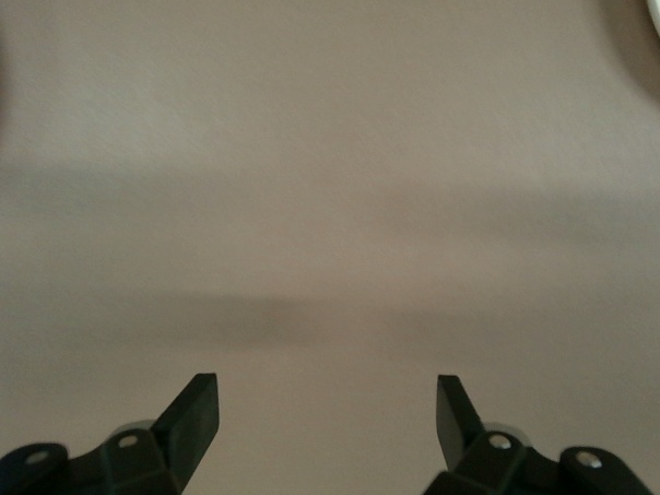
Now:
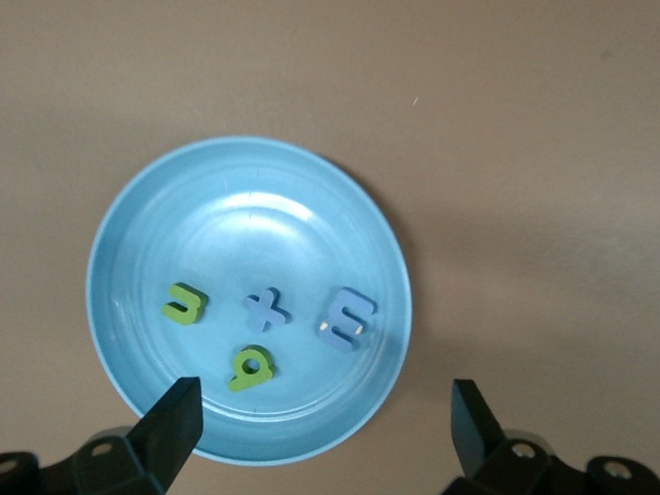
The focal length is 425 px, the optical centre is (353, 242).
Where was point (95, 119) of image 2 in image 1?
out of view
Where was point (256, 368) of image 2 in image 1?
out of view
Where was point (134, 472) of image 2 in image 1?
on the gripper
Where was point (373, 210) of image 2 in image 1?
out of view
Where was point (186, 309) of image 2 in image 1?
out of view
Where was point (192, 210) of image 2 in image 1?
out of view
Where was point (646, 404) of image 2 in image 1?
[252, 99]
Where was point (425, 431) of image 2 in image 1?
[43, 178]
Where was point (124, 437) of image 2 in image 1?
on the gripper
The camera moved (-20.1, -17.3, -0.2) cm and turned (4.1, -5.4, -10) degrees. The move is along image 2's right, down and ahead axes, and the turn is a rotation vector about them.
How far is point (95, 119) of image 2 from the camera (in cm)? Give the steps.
Same point in image 1: out of view, so can't triangulate
Estimated depth ≈ 27.6 cm
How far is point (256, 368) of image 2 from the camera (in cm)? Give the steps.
Same point in image 1: out of view, so can't triangulate
Estimated depth ≈ 27.6 cm
